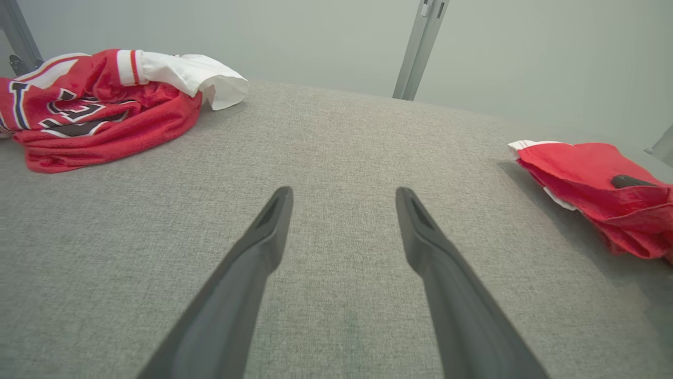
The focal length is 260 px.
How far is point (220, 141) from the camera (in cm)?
24.0
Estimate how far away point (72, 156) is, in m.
0.190
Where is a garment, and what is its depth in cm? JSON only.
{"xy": [101, 106], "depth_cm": 20.6}
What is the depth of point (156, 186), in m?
0.190
